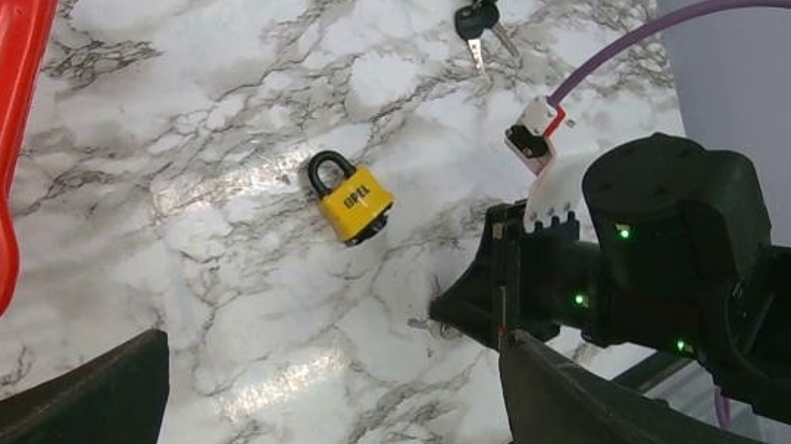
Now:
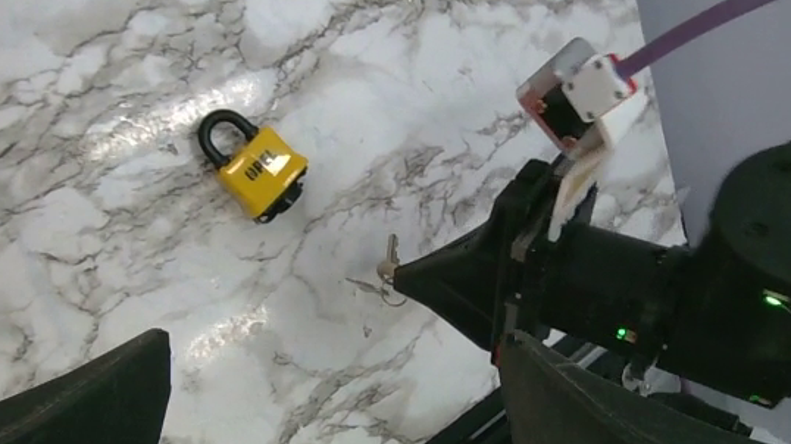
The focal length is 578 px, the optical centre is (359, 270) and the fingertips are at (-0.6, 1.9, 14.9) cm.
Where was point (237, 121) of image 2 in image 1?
[339, 160]
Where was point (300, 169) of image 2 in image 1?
[387, 204]
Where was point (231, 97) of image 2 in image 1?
[334, 142]
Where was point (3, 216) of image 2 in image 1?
[155, 218]
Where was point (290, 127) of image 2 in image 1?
[379, 170]
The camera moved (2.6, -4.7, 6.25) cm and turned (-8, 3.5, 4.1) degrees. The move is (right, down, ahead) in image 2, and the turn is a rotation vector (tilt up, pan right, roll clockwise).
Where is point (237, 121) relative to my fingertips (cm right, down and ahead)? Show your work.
In image 1: (339, 160)
Lens distortion: small
Without the rotation = (339, 160) rotated by (8, -3.5, -4.1) degrees = (291, 76)
Shift in x = 291 - 237 = 54 px
Pixels from centre = 291 - 359 = -68 px
Depth = (focal length · move right - pixels from centre · move ahead) / shift = (578 · 2.6 - (-68) · 6.25) / 54 = (1502.8 - (-425)) / 54 = 1927.8 / 54 = 35.7 cm
Right of the camera = (x - centre x) · depth / focal length = (237 - 359) · 35.7 / 578 = -7.5 cm
Down from the camera = (y - centre y) · depth / focal length = (121 - 270) · 35.7 / 578 = -9.2 cm
Offset = (right, down, depth) - fingertips = (-7.5, -9.2, 35.7) - (-0.6, 1.9, 14.9) = (-6.9, -11.1, 20.8) cm
If I closed now, would that point be between the fingertips? no
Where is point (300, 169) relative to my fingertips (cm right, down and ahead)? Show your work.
In image 1: (387, 204)
Lens distortion: small
Without the rotation = (387, 204) rotated by (8, -3.5, -4.1) degrees = (344, 120)
Shift in y = 120 - 169 = -49 px
Pixels from centre = 120 - 270 = -150 px
Depth = (focal length · move down - pixels from centre · move ahead) / shift = (578 · (-4.7) - (-150) · 6.25) / (-49) = (-2716.6 - (-937.5)) / (-49) = -1779.1 / (-49) = 36.3 cm
Right of the camera = (x - centre x) · depth / focal length = (300 - 359) · 36.3 / 578 = -3.7 cm
Down from the camera = (y - centre y) · depth / focal length = (169 - 270) · 36.3 / 578 = -6.3 cm
Offset = (right, down, depth) - fingertips = (-3.7, -6.3, 36.3) - (-0.6, 1.9, 14.9) = (-3.1, -8.2, 21.4) cm
If I closed now, would that point be between the fingertips? no
